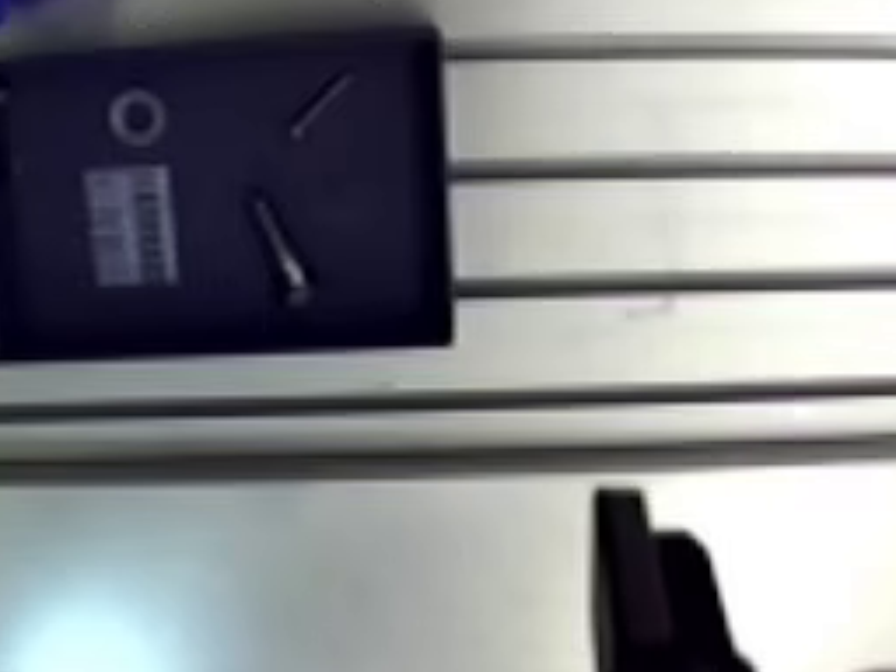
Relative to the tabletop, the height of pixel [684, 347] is 0 in.
